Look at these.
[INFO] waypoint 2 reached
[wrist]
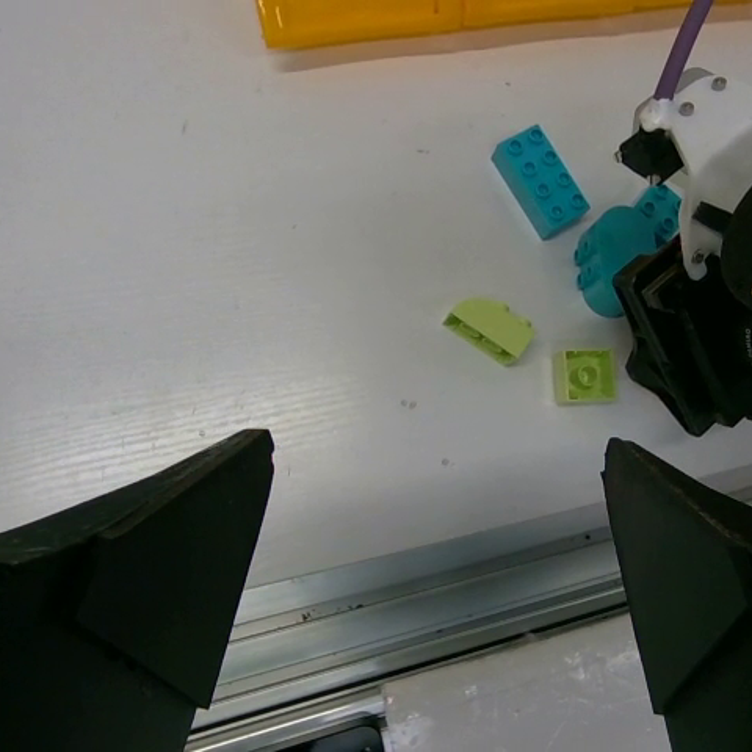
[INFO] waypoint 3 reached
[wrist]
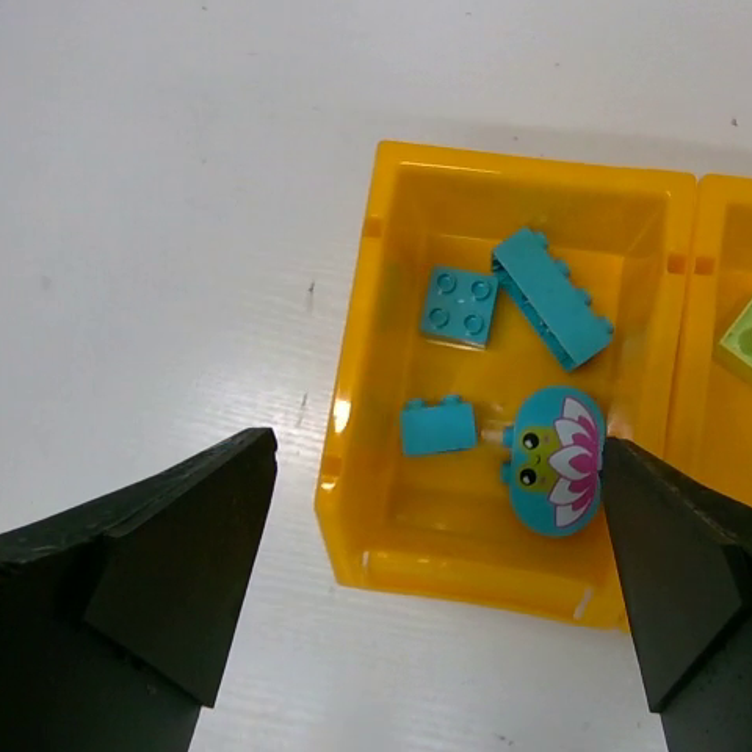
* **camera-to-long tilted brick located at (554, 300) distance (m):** 0.266
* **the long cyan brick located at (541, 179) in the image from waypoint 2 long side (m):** 0.066
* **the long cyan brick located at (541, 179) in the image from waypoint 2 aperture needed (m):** 0.037
